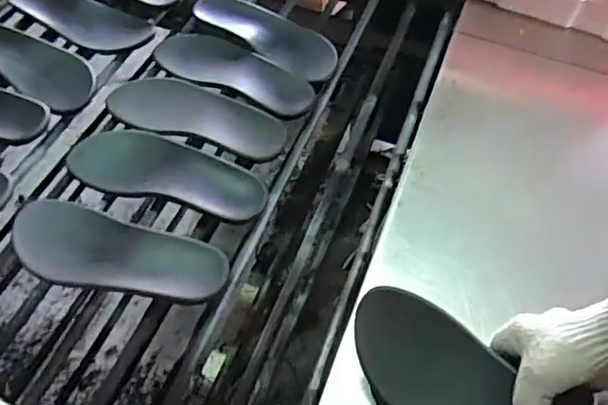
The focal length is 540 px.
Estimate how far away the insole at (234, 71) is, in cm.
79.5
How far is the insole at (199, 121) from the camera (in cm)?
75.5
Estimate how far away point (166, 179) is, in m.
0.670
